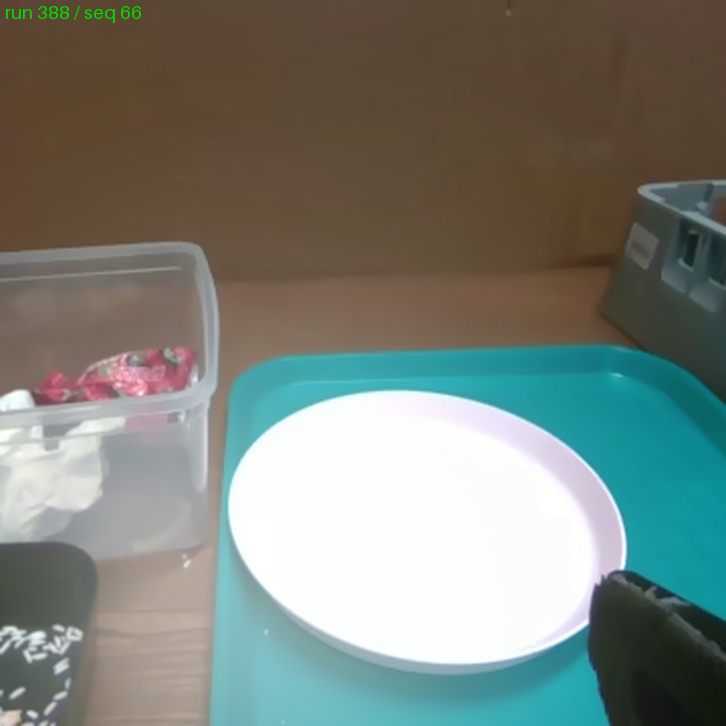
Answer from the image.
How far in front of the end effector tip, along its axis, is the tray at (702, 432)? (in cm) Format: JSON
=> {"value_cm": 26.8}
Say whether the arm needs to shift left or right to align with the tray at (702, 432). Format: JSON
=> {"value": "right"}
